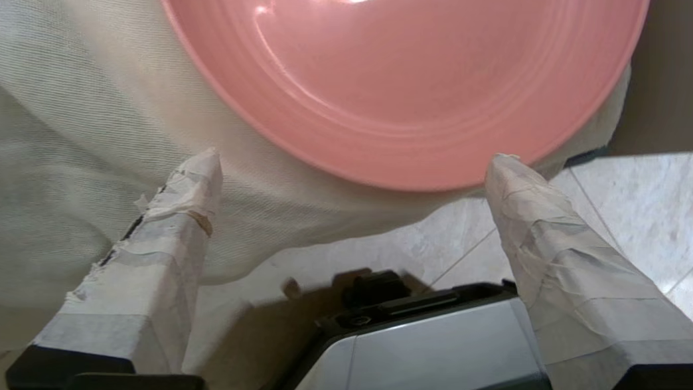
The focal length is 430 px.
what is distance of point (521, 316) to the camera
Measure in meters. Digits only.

0.486

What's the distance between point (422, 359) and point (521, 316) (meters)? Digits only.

0.121

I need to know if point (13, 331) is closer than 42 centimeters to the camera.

Yep.

